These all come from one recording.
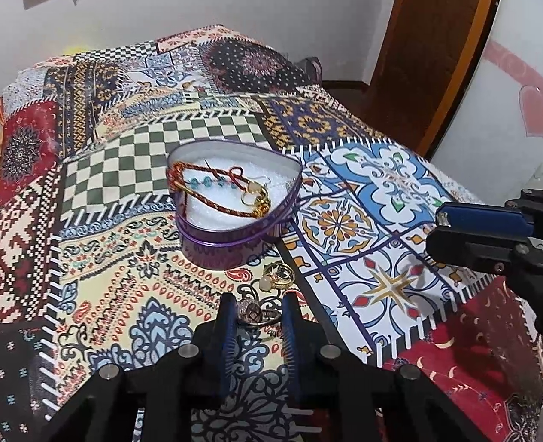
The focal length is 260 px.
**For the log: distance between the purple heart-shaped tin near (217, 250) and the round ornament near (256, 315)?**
1.7 in

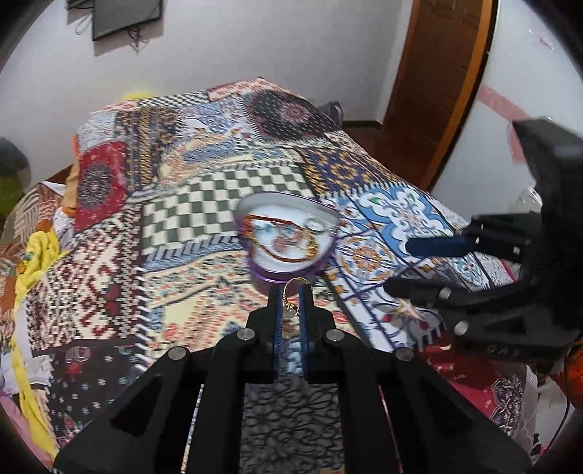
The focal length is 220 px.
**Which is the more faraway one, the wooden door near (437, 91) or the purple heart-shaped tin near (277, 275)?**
The wooden door

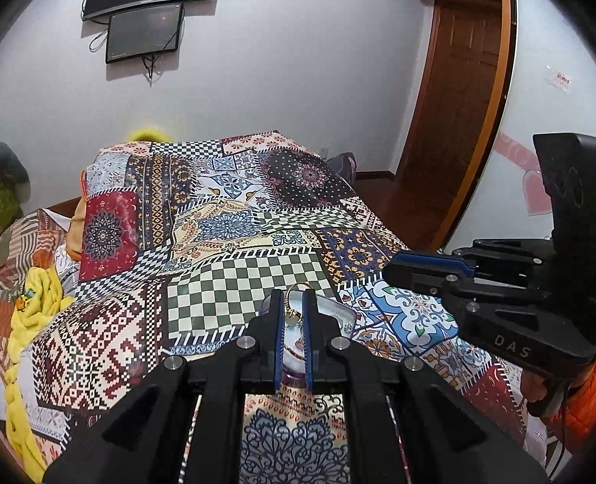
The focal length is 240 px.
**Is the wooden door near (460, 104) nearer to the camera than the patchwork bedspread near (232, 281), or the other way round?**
The patchwork bedspread

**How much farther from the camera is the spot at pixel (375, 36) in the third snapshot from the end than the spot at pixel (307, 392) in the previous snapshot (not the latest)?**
58.0 in

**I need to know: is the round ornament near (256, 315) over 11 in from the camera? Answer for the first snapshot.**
No

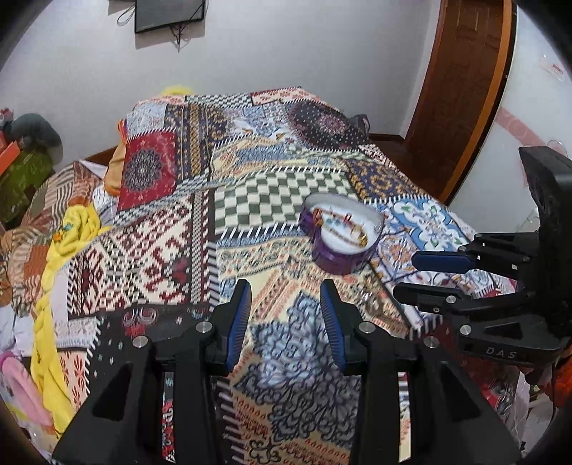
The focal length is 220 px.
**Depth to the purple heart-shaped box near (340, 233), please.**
9.2 in

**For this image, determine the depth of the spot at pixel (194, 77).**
39.4 in

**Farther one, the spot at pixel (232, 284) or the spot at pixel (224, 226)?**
The spot at pixel (224, 226)

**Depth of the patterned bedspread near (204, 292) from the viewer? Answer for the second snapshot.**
6.8 in

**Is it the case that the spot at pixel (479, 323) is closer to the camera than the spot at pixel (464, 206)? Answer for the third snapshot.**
Yes

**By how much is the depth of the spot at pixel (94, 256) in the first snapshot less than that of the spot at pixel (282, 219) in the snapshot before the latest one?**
11.7 in

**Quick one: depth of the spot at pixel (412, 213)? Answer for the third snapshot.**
71.2 in

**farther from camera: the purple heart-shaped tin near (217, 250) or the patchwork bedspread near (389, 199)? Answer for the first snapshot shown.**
The patchwork bedspread

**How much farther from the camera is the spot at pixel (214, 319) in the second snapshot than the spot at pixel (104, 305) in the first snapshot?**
1.0 in

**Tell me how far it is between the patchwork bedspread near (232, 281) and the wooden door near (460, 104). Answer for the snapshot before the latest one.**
77.7 in

